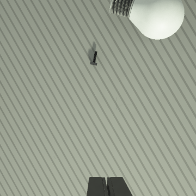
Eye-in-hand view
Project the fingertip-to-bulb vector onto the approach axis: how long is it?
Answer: About 18.9 centimetres
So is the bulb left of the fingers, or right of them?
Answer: Right
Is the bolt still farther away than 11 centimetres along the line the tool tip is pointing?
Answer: Yes
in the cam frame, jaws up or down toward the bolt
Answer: Up
